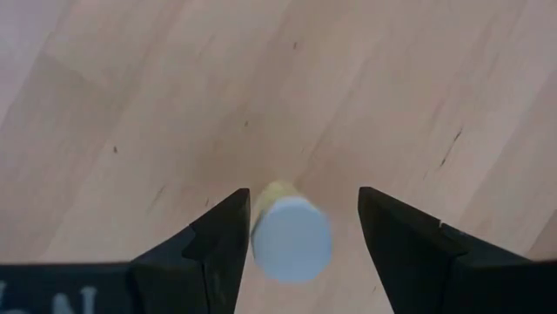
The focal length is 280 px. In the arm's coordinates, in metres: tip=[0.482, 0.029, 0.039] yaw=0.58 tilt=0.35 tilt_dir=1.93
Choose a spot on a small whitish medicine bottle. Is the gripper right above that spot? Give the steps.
Small whitish medicine bottle: pixel (291, 232)
Going straight down, the gripper lands at: (302, 201)
Gap right in the picture ≈ -0.007 m
Gap up in the picture ≈ -0.006 m
Picture right, in the arm's axes = (cos(yaw), sin(yaw)) = (cos(0.58), sin(0.58)) = (0.836, 0.548)
Picture up, in the arm's axes = (-sin(yaw), cos(yaw)) = (-0.548, 0.836)
Move = gap right × picture right + gap up × picture up = -0.007 × (0.836, 0.548) + (-0.006) × (-0.548, 0.836) = (-0.003, -0.009) m
Target = tip + move = (0.482, 0.029) + (-0.003, -0.009) = (0.479, 0.020) m
Length of the move = √((-0.003)² + (-0.009)²) = 0.009 m
Lined up (within 0.02 m)? 0.009 < 0.02, so yes
